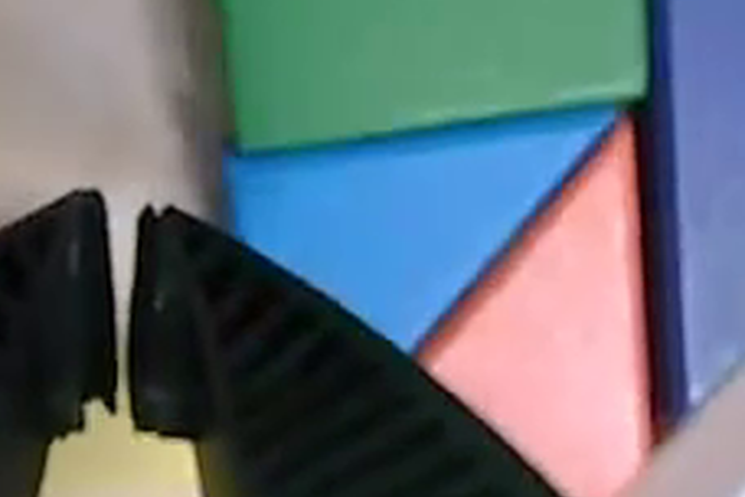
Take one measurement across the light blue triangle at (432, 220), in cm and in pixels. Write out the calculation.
Real span ~ 1.7 cm
Opposite edges: (421, 136), (445, 314)
Span in pixels = sqrt((445 - 421)**2 + (314 - 136)**2) = 180 px
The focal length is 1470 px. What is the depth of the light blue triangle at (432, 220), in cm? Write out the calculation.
Depth = focal length * real span / span in pixels = 1470 * 1.7 / 180 = 13.9 cm
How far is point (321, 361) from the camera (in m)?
0.106
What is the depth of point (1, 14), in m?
0.127
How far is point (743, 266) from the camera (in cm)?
13.2
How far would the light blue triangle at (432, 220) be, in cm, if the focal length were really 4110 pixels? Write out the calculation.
Depth = focal length * real span / span in pixels = 4110 * 1.7 / 180 = 38.8 cm
